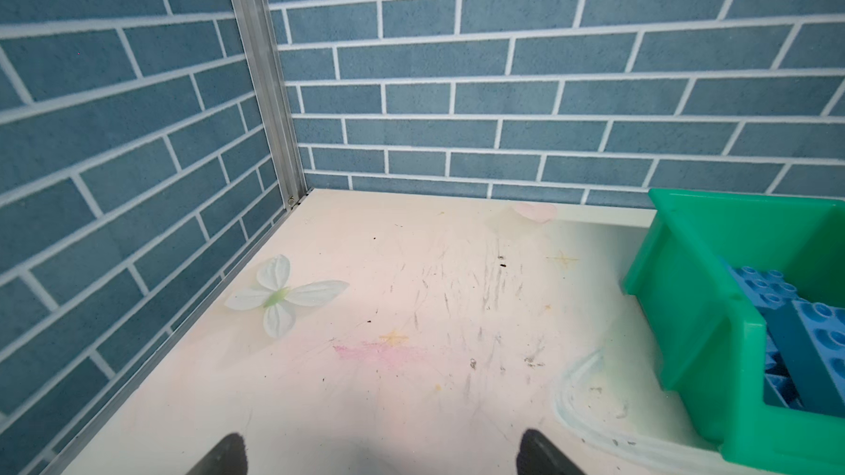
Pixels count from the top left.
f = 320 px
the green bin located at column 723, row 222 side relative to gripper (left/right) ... right
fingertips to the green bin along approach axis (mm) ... 177
